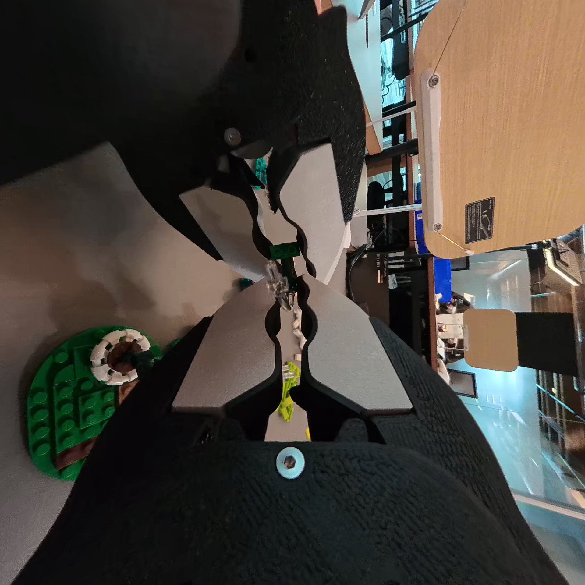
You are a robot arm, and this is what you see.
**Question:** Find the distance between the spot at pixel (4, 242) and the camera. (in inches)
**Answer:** 4.2

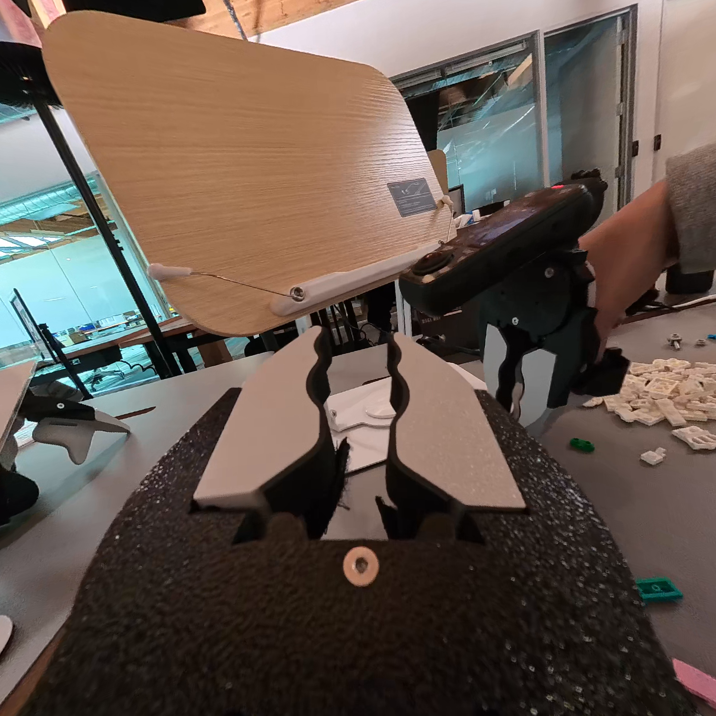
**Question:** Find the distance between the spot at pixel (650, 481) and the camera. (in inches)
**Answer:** 7.7

